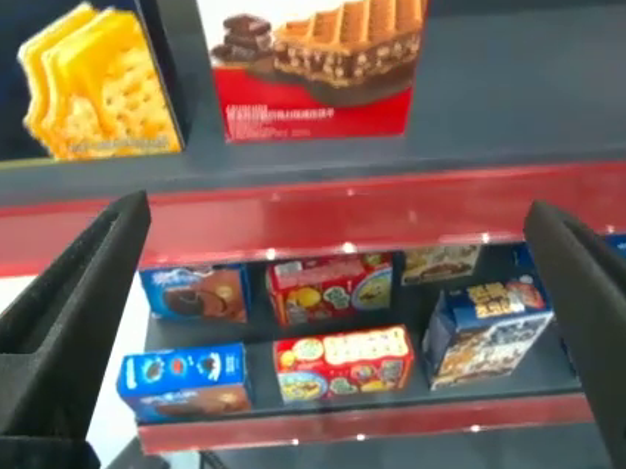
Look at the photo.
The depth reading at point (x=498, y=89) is 28.5 cm.
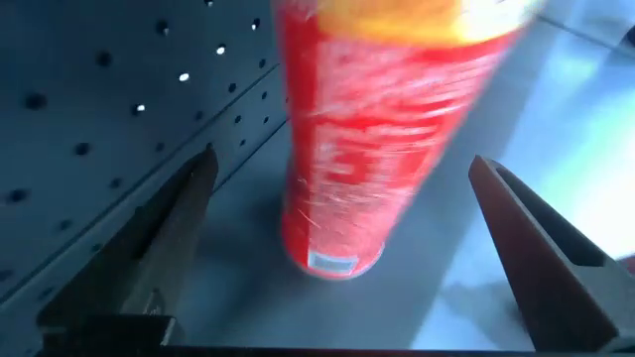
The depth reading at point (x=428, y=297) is 19.3 cm.
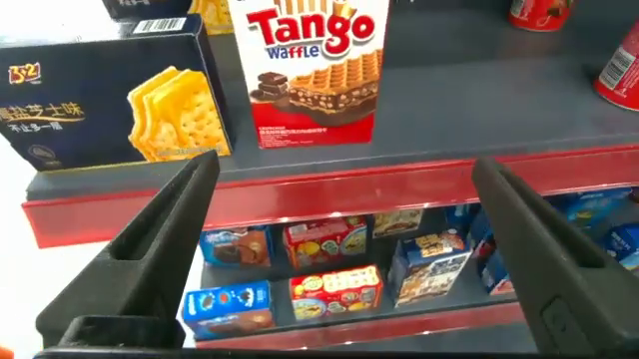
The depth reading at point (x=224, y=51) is 38.5 cm.
